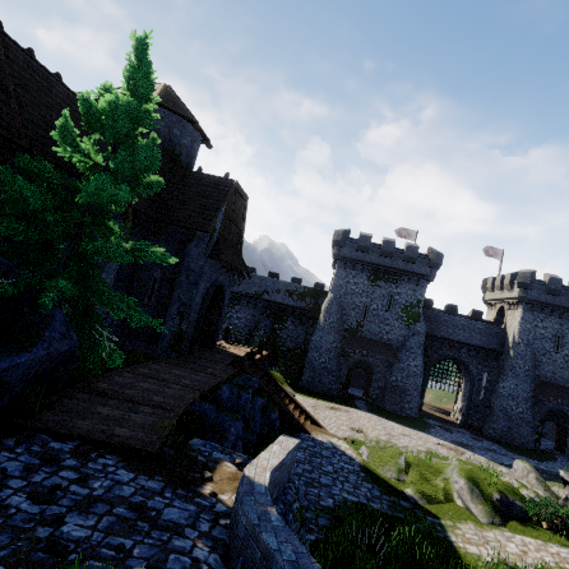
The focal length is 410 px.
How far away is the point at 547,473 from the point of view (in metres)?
31.9

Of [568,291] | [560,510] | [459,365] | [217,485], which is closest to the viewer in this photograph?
[217,485]

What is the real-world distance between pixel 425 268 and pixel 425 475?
28938 millimetres

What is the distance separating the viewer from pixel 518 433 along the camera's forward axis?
131 ft

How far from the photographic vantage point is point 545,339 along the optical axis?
135 ft

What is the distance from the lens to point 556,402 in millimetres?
39844

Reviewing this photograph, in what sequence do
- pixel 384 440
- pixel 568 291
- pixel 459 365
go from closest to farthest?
pixel 384 440, pixel 568 291, pixel 459 365

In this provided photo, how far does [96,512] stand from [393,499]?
11026 millimetres

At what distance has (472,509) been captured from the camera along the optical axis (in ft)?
46.8

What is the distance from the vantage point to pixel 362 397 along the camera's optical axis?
4604 centimetres

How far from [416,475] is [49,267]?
1501 centimetres

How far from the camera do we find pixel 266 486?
7.02 metres

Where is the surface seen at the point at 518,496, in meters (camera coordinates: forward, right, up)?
(15.45, 8.72, -7.81)

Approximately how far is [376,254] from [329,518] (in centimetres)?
3373

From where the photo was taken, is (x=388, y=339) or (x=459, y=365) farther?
(x=459, y=365)

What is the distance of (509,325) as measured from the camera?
144 feet

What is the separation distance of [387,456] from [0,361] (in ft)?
48.8

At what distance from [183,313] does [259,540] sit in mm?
14176

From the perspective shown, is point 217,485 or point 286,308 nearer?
point 217,485

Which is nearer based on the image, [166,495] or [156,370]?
[166,495]

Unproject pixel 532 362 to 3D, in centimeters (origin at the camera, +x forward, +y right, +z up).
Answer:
(4094, 2528, -787)

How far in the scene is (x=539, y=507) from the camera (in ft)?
47.9

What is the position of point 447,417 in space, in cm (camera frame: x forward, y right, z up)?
(4755, 1883, -1516)
